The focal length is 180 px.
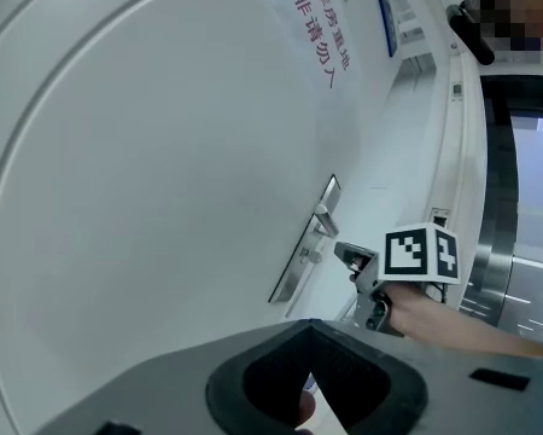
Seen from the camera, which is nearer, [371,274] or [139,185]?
[139,185]

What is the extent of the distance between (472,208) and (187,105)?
51.9cm

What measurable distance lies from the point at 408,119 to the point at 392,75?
19.57 inches

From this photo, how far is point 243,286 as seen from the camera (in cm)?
31.5

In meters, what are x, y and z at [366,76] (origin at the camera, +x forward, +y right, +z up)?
(0.412, 0.252, 0.416)

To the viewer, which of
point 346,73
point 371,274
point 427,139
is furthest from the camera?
point 427,139

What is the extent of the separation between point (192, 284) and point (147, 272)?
6.6cm

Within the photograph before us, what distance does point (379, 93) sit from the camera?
1.680 ft

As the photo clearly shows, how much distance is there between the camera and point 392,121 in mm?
979

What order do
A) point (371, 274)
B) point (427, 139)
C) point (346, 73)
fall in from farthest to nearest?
point (427, 139) > point (346, 73) > point (371, 274)

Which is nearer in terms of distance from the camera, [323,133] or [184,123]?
[184,123]

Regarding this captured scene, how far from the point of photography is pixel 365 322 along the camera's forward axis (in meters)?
0.20

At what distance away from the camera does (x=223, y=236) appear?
0.26 meters

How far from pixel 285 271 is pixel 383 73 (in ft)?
2.48

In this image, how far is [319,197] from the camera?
1.376 ft

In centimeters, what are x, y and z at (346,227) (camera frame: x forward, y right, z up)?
(84.2, 37.0, -4.8)

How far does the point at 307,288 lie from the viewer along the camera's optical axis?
0.82 meters

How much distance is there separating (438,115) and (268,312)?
31.24 inches

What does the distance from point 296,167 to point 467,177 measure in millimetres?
396

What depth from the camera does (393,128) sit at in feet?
3.10

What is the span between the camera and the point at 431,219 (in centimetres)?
30.4

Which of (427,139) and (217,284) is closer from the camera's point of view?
(217,284)

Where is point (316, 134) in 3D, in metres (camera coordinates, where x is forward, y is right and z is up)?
(0.343, 0.086, 0.167)
